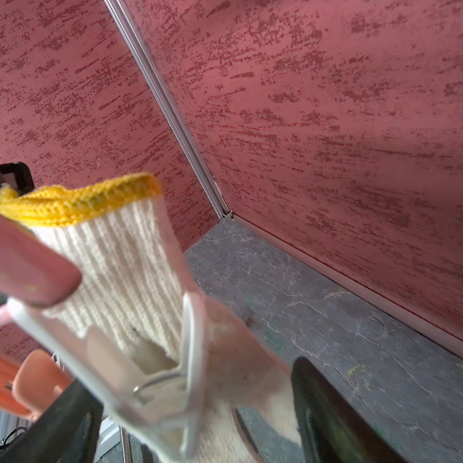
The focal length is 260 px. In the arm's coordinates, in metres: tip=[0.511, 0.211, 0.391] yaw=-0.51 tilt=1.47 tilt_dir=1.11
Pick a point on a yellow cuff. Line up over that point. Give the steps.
Yellow cuff: at (78, 201)
Where the gripper would land: (198, 374)
Offset right in the image: about -0.002 m
Offset up in the image: about 0.008 m
Image right, in the arm's axes = (cos(yaw), sin(yaw)) = (cos(-0.51), sin(-0.51)) = (0.873, -0.488)
Image up, in the arm's axes = (-sin(yaw), cos(yaw)) = (0.488, 0.873)
Move = offset right * image right + offset up * image up = -0.002 * (0.873, -0.488) + 0.008 * (0.488, 0.873) = (0.002, 0.008) m
New position = tip + move = (0.511, 0.211) + (0.002, 0.008) = (0.513, 0.219) m
Distance to move = sqrt(0.002^2 + 0.008^2) = 0.008 m
Lined up already (within 0.02 m)? 0.008 < 0.02, so yes
